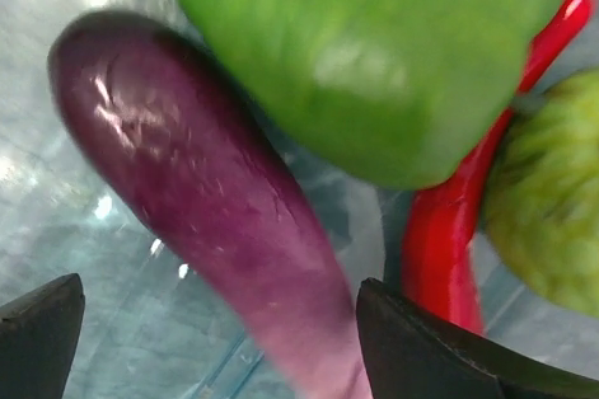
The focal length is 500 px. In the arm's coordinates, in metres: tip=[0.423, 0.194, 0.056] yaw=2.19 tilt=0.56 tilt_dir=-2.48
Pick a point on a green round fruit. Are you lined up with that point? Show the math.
Green round fruit: pixel (558, 184)
Where the gripper would land: (215, 288)
Offset right in the image ≈ 0.090 m
Offset up in the image ≈ 0.034 m
Image right, in the arm's axes = (cos(yaw), sin(yaw)) = (cos(2.19), sin(2.19)) = (-0.580, 0.814)
Image up, in the arm's axes = (-sin(yaw), cos(yaw)) = (-0.814, -0.580)
Move = offset right × image right + offset up × image up = 0.090 × (-0.580, 0.814) + 0.034 × (-0.814, -0.580) = (-0.080, 0.054) m
Target = tip + move = (0.423, 0.194) + (-0.080, 0.054) = (0.343, 0.248) m
Length of the move = √((-0.080)² + 0.054²) = 0.097 m
Lined up (within 0.02 m)? 0.097 ≥ 0.02, so no
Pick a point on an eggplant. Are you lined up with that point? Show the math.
Eggplant: pixel (163, 123)
Where the gripper would land: (215, 288)
Offset right in the image ≈ -0.013 m
Offset up in the image ≈ 0.049 m
Image right, in the arm's axes = (cos(yaw), sin(yaw)) = (cos(2.19), sin(2.19)) = (-0.580, 0.814)
Image up, in the arm's axes = (-sin(yaw), cos(yaw)) = (-0.814, -0.580)
Move = offset right × image right + offset up × image up = -0.013 × (-0.580, 0.814) + 0.049 × (-0.814, -0.580) = (-0.032, -0.039) m
Target = tip + move = (0.423, 0.194) + (-0.032, -0.039) = (0.391, 0.155) m
Length of the move = √((-0.032)² + (-0.039)²) = 0.050 m
Lined up (within 0.02 m)? 0.050 ≥ 0.02, so no
